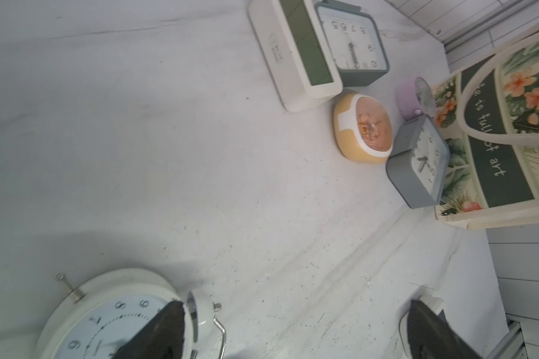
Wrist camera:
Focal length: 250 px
How much do the fingers need to go left or right to get in line with the grey square clock?
Options: left 213 mm | right 213 mm
right 213 mm
How much more forward travel do the fingers need to be level with the grey square clock?
Options: 496 mm | 312 mm | 196 mm | 789 mm
312 mm
